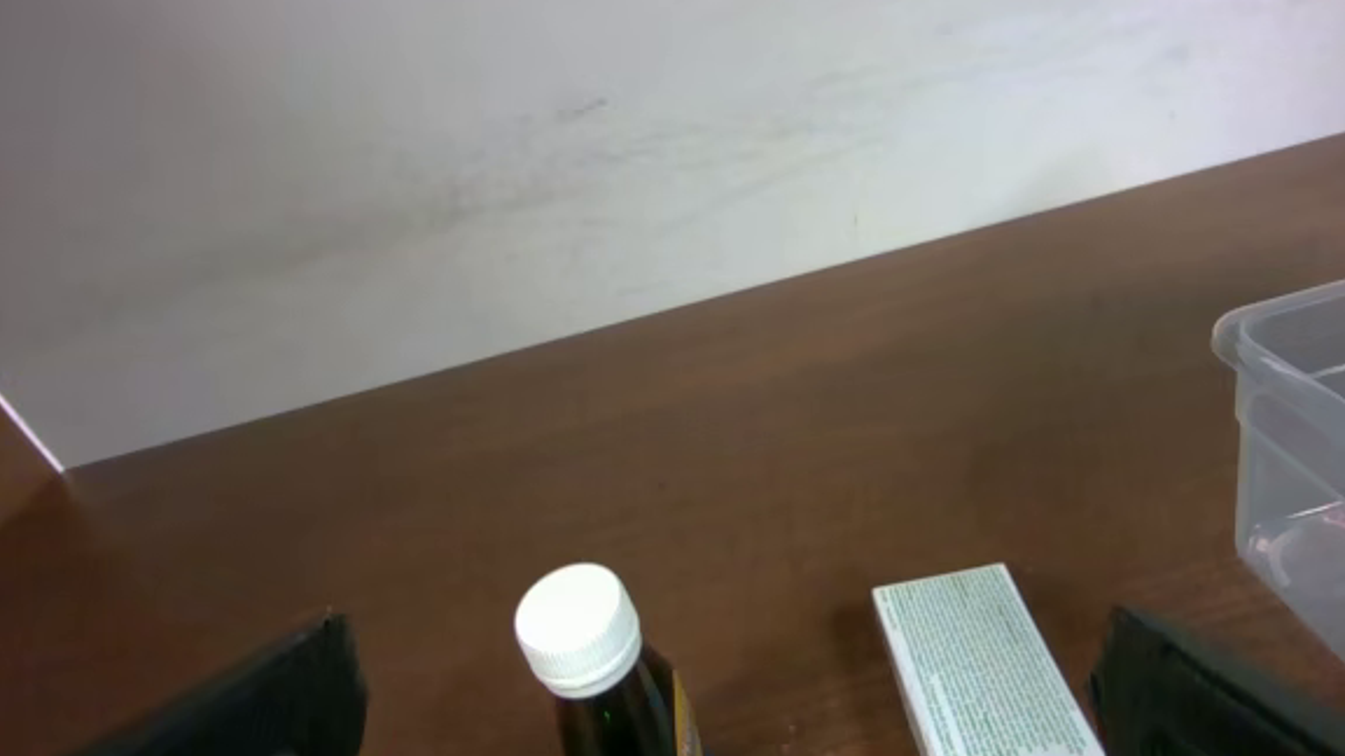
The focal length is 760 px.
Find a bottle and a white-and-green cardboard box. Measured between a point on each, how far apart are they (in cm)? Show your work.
Bottle: pixel (631, 743), depth ≈ 18.6 cm
White-and-green cardboard box: pixel (1000, 729), depth ≈ 23.2 cm
Gap in the image plane ≈ 10.9 cm
Depth gap = 23.2 - 18.6 = 4.6 cm
Distance = √(gap in the image plane² + depth gap²) = √(10.9² + 4.6²) = 11.8 cm
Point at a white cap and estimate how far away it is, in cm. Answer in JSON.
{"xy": [575, 614], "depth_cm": 17.3}
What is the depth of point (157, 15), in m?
0.514
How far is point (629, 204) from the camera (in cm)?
60.4
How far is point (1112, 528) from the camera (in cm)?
32.7
